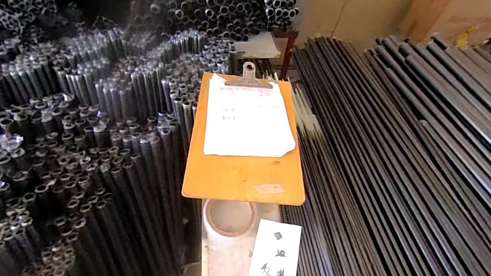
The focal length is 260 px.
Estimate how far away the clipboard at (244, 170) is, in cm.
48.2
